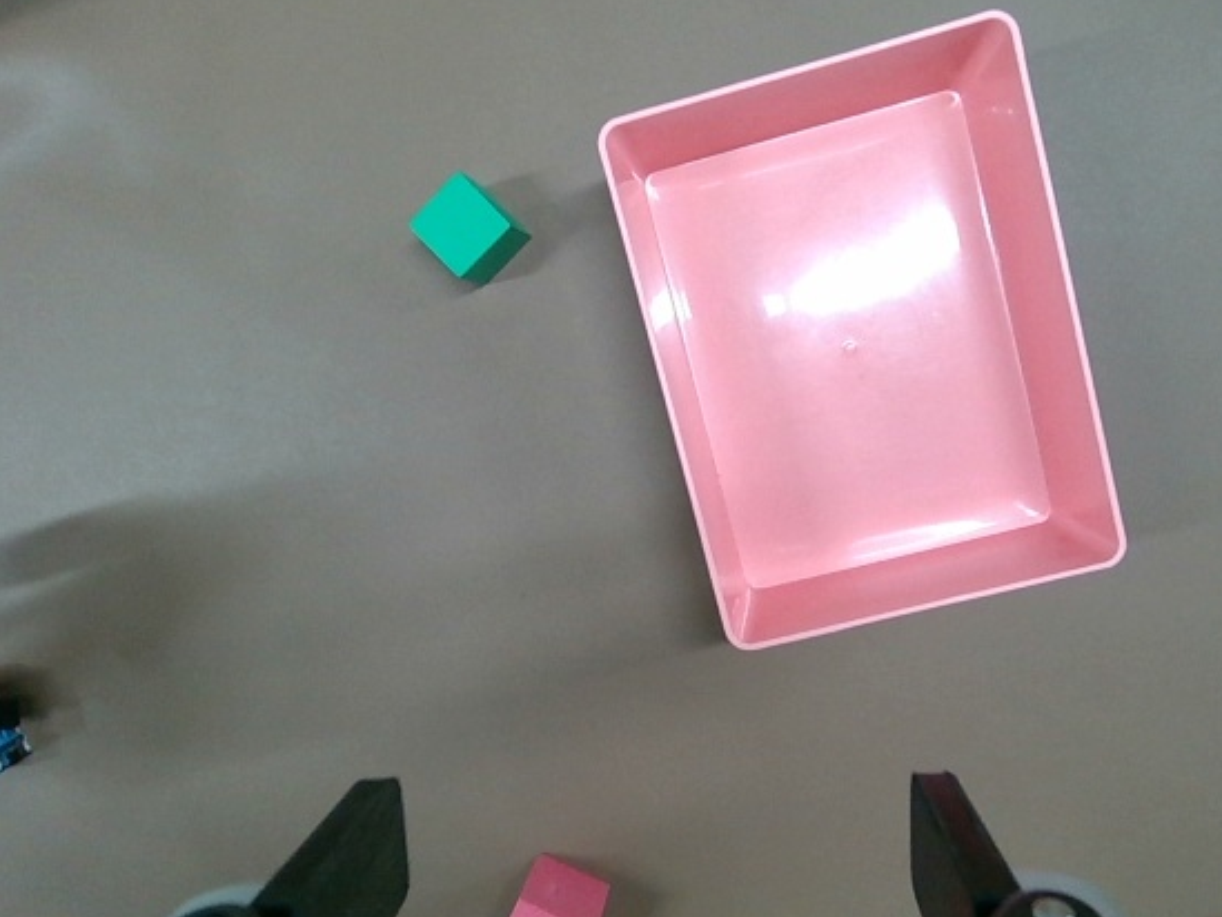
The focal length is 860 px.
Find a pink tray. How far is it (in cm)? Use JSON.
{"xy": [840, 232], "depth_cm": 58.3}
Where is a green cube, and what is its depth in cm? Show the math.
Pixel: (470, 232)
Endpoints: (434, 195), (504, 266)
Size in the image = √((504 - 434)² + (266 - 195)²) = 100 px
True size ≈ 6.4 cm
Distance = focal length · true size / size in the image = 860 · 6.4 / 100 = 55.0 cm
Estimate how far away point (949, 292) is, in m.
0.584
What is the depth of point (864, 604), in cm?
54.3
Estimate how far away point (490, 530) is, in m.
0.625
